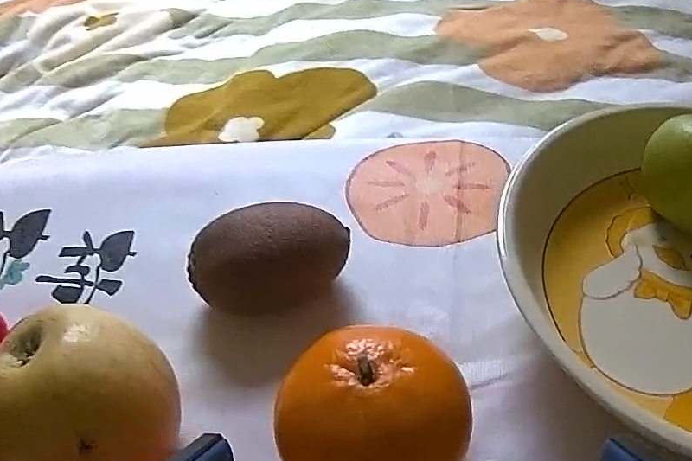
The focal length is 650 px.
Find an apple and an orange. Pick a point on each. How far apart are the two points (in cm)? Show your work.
Apple: at (79, 393), depth: about 17.6 cm
Orange: at (371, 412), depth: about 18.0 cm
Difference in the image plane: about 9.0 cm
Depth difference = 18.0 - 17.6 = 0.4 cm
Total distance = sqrt(difference in the image plane^2 + depth difference^2) = sqrt(9.0^2 + 0.4^2) = 9.0 cm
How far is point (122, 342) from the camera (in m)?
0.193
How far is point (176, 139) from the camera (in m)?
0.706
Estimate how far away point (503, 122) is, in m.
0.668
